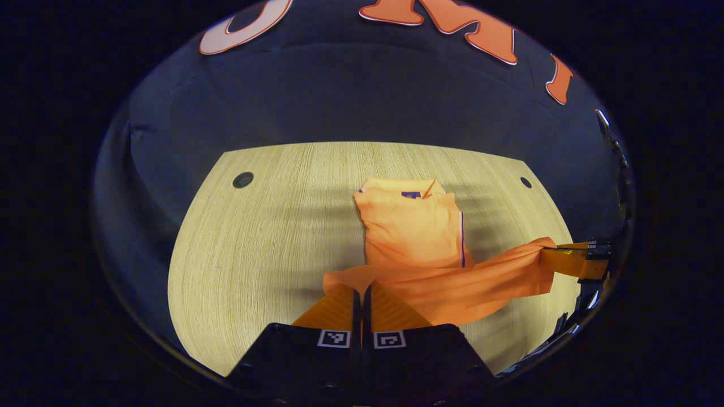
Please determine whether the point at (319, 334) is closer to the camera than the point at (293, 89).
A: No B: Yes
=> B
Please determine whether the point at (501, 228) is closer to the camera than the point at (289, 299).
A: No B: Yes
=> A
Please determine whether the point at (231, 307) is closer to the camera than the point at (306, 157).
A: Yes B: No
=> A
